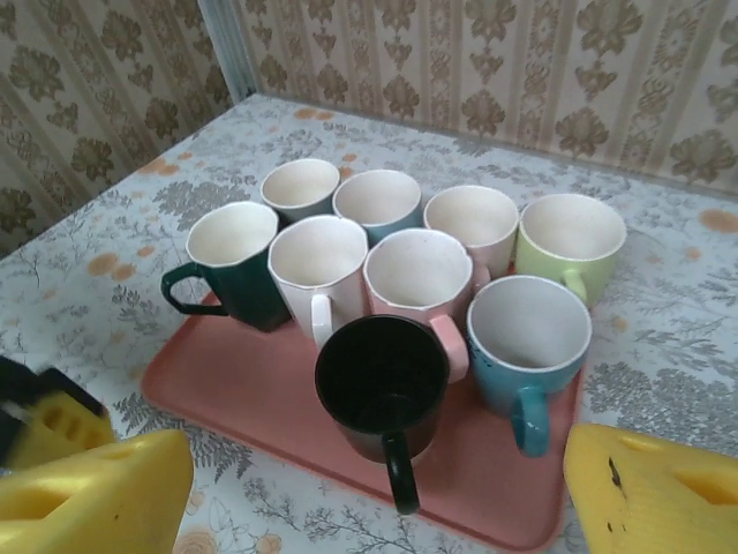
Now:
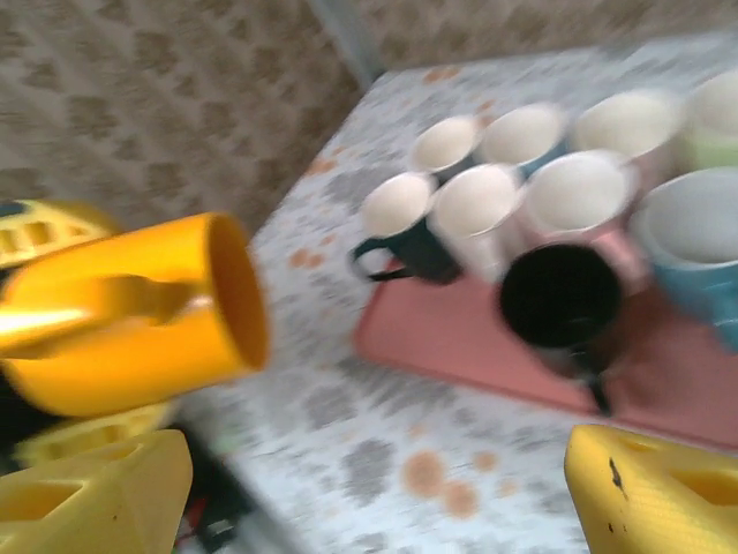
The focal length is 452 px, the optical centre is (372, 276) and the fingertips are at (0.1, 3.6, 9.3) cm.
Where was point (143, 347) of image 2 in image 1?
out of view
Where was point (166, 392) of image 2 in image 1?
out of view
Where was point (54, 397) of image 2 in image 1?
out of view
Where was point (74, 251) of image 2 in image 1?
out of view
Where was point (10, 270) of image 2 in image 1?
out of view
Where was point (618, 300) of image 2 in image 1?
[442, 388]
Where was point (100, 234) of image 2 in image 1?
out of view
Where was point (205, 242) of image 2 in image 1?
out of view
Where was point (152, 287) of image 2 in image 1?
out of view
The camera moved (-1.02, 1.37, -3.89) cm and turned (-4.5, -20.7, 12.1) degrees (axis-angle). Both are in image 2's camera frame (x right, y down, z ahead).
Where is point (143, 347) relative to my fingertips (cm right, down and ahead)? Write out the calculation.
Match in image 1: out of view, so can't triangulate
Depth by eye ≈ 18.0 cm
Right of the camera = (x − centre x) × depth ÷ focal length = (143 − 372) × 18.0 ÷ 452 = -9.1 cm
Down from the camera = (y − centre y) × depth ÷ focal length = (347 − 276) × 18.0 ÷ 452 = 2.8 cm
Offset = (right, down, depth) − fingertips = (-9.1, 2.8, 18.0) − (0.1, 3.6, 9.3) = (-9.2, -0.8, 8.7) cm
Would the fingertips close on that exact spot? no
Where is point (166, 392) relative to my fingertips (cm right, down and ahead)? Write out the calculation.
Match in image 1: out of view, so can't triangulate
Depth by eye ≈ 19.9 cm
Right of the camera ≈ -9.2 cm
Down from the camera ≈ 5.2 cm
Offset = (right, down, depth) − fingertips = (-9.2, 5.2, 19.9) − (0.1, 3.6, 9.3) = (-9.3, 1.6, 10.6) cm
Would the fingertips close on that exact spot? no
